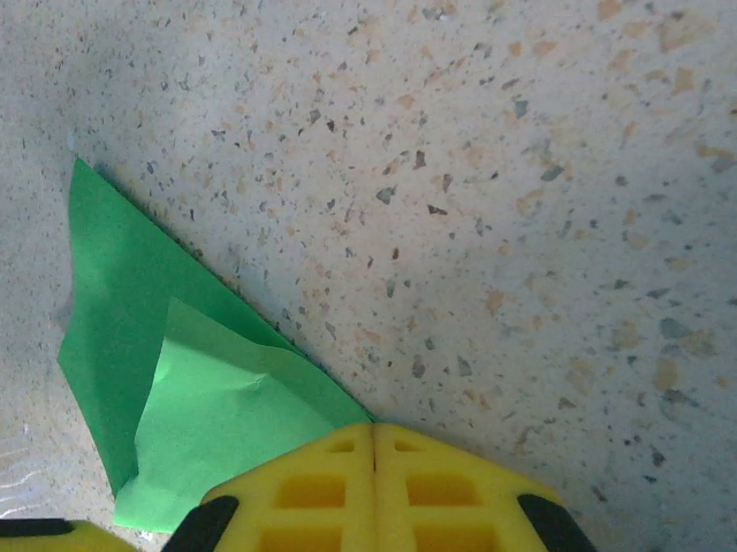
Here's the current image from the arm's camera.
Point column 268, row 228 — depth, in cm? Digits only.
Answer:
11.2
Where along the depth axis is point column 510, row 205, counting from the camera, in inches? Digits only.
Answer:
2.9
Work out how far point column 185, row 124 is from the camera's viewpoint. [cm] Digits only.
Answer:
13.2
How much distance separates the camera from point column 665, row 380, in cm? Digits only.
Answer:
6.2
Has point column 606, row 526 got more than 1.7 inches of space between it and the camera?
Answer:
Yes.
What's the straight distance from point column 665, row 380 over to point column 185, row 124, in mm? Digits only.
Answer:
133
